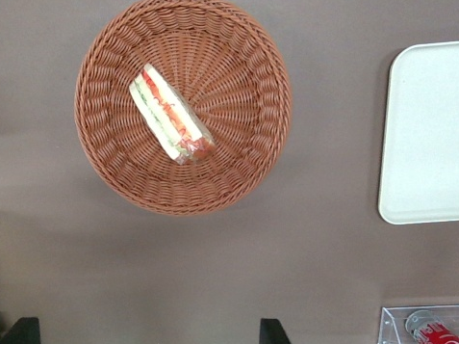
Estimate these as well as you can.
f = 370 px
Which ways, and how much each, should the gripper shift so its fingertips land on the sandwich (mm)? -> It's 2 mm right, 114 mm up and 322 mm forward.
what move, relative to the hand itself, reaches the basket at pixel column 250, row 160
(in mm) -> 116 mm right, 52 mm up and 394 mm forward in the hand's frame.
